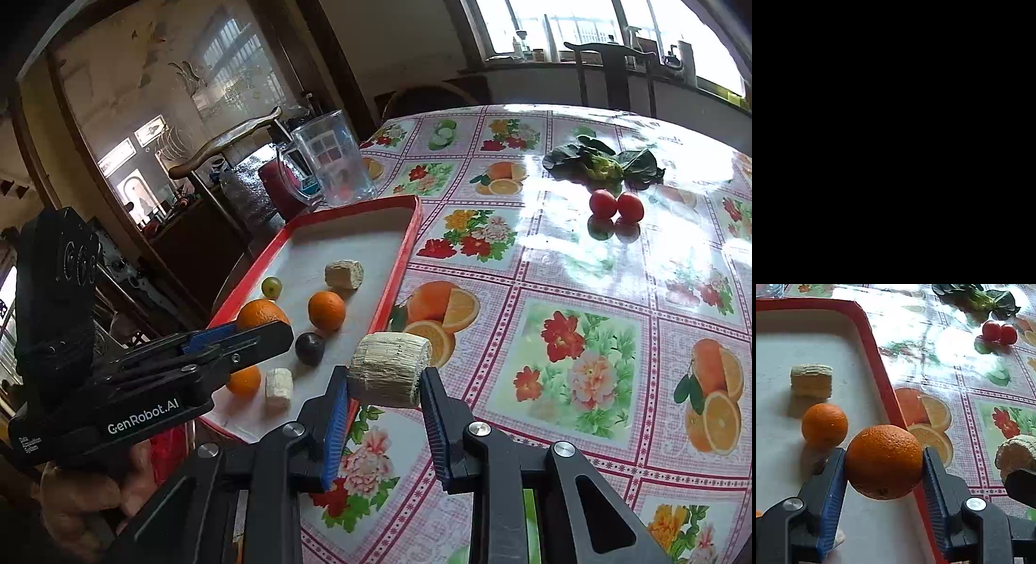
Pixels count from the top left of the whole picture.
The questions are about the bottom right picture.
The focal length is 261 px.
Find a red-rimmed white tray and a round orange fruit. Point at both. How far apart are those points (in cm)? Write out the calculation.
Red-rimmed white tray: at (872, 346), depth ~ 25.9 cm
Round orange fruit: at (884, 461), depth ~ 10.2 cm
Offset in the image plane ~ 7.1 cm
Depth offset = 25.9 - 10.2 = 15.7 cm
Distance = sqrt(offset in the image plane**2 + depth offset**2) = sqrt(7.1**2 + 15.7**2) = 17.2 cm
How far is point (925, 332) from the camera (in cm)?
34.5
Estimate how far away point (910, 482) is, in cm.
10.6
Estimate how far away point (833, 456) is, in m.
0.11
